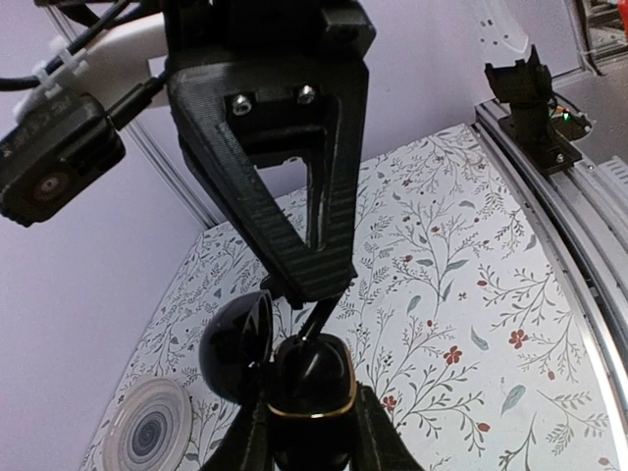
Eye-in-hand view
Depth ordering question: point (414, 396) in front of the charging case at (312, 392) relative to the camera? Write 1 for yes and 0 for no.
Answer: 0
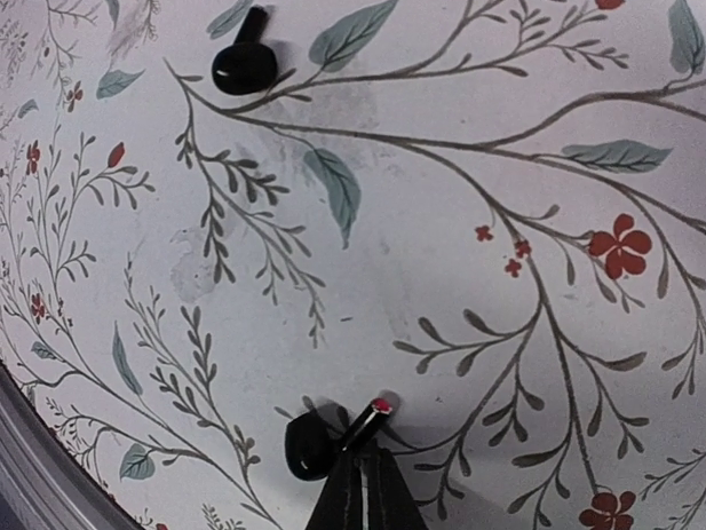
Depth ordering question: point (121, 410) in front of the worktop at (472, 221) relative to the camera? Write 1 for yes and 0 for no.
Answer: 0
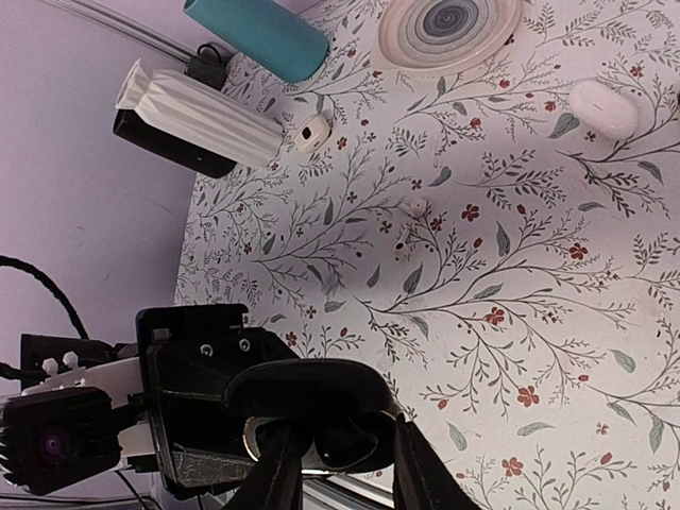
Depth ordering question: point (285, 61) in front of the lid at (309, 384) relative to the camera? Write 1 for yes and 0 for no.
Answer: 0
